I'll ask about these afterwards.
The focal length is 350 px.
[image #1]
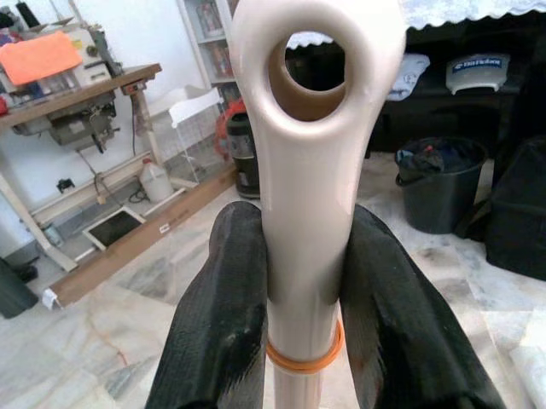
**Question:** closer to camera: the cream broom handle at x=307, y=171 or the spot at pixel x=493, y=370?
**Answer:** The cream broom handle at x=307, y=171.

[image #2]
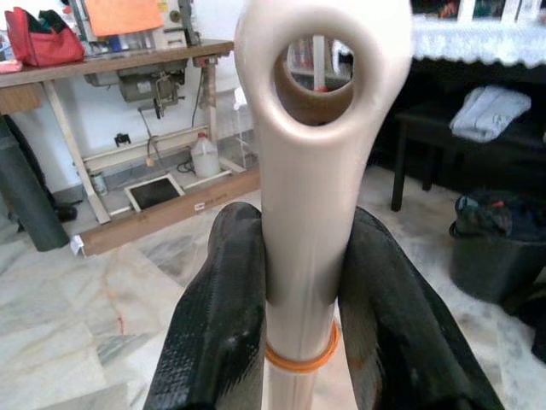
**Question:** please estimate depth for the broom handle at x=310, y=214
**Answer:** 70 mm.

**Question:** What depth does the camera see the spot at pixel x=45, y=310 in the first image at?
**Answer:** 1350 mm.

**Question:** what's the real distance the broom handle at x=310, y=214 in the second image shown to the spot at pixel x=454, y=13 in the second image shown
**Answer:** 1481 mm.

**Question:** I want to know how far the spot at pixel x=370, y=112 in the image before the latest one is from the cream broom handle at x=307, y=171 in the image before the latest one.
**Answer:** 15 mm.

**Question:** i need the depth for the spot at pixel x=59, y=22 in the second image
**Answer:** 1275 mm.

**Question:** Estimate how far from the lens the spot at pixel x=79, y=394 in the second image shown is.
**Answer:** 901 mm.

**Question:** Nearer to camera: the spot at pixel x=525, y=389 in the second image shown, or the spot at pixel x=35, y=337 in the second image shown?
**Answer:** The spot at pixel x=525, y=389 in the second image shown.

